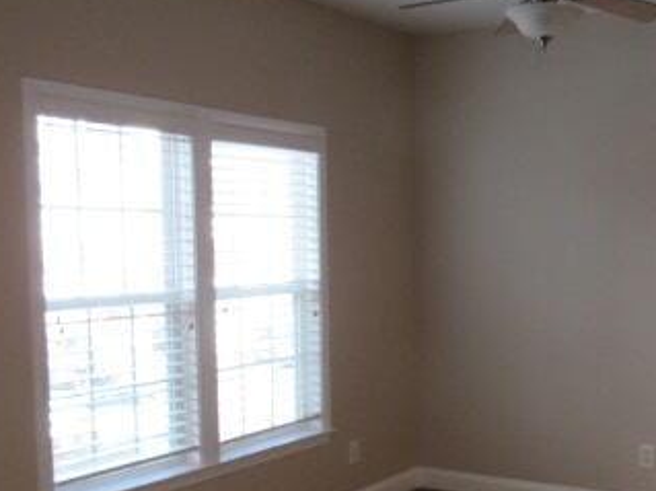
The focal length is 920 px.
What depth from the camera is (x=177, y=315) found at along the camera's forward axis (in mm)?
3801

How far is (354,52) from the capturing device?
15.7 feet

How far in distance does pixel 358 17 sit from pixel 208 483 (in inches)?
95.8

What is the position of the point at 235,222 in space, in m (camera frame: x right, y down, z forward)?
(-0.39, -0.09, 4.09)

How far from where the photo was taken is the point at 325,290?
457 cm

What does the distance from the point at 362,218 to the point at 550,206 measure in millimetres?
979

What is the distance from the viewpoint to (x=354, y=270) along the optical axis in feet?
15.7

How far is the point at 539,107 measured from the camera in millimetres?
4753

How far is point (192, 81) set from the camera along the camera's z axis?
3.86 metres

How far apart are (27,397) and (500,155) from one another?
9.00 feet

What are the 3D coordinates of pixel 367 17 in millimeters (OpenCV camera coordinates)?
(209, -1151, 4803)

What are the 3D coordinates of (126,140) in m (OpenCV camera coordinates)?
(-0.75, -0.38, 3.61)

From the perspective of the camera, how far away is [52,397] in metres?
3.34

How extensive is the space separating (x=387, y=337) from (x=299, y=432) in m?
0.84

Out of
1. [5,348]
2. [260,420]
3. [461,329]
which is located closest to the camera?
[5,348]

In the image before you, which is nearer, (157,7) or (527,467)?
(157,7)

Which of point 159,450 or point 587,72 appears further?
point 587,72

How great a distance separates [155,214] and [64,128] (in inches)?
19.4

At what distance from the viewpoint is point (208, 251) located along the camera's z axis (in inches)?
154

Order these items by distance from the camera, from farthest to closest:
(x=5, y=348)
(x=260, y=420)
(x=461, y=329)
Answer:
(x=461, y=329)
(x=260, y=420)
(x=5, y=348)

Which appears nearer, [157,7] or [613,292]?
[157,7]

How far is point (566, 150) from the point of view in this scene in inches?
184

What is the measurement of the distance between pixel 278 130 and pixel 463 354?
5.52 ft
